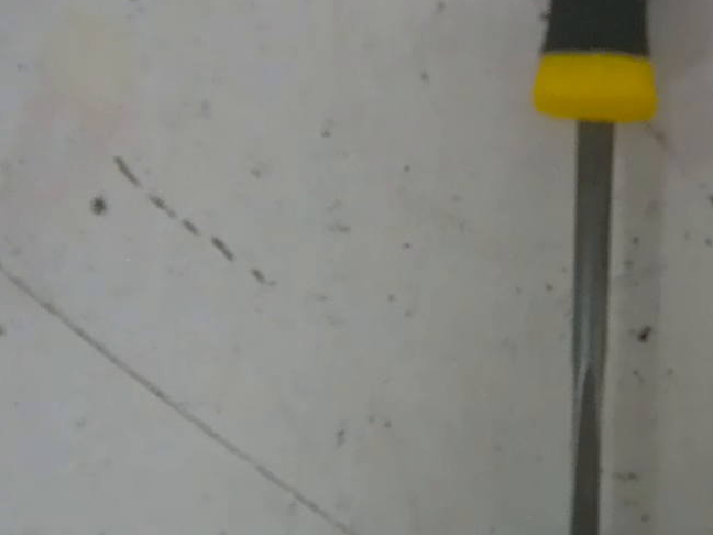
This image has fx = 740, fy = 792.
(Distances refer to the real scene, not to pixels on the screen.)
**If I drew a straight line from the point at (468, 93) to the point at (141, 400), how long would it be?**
5.5 cm

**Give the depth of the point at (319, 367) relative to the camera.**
9.7 cm

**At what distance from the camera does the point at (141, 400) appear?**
10.5 cm

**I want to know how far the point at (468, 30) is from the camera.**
8.3 cm

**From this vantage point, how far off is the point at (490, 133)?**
8.4 cm

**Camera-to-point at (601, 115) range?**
6.8 cm

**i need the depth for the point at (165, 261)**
10.0 cm

